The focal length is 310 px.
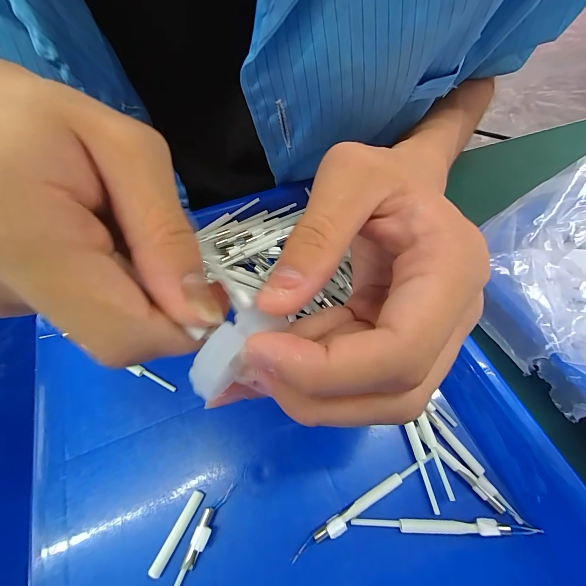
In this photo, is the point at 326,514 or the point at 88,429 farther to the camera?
the point at 88,429

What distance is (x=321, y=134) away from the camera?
17.0 cm

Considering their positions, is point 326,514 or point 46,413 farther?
point 46,413

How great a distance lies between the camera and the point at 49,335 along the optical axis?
18.8 centimetres

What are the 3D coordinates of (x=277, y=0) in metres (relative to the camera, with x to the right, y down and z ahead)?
(-0.006, -0.111, 0.117)

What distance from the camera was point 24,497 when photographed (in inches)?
5.73

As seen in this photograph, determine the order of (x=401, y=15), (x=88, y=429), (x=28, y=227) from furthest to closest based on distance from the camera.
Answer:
(x=88, y=429) > (x=401, y=15) > (x=28, y=227)

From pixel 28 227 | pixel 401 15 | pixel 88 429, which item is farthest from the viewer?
pixel 88 429

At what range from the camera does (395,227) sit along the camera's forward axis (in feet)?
0.371

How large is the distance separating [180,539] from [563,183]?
0.883 feet

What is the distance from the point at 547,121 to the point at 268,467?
85.43 inches

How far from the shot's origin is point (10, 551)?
5.21 inches

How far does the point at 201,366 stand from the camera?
0.093m

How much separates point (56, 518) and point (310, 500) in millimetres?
121

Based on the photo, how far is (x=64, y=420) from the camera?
168 mm

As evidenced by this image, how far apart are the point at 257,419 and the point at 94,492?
8.5 centimetres

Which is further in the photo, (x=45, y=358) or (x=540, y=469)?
(x=45, y=358)

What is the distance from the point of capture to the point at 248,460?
156mm

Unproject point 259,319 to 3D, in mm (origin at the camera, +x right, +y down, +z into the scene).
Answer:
(-10, 8, 93)

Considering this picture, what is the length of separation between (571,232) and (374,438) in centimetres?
15.0

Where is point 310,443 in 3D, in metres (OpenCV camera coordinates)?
(0.009, 0.078, 0.159)

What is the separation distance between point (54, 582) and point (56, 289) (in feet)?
0.476

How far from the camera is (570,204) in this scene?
0.166 meters
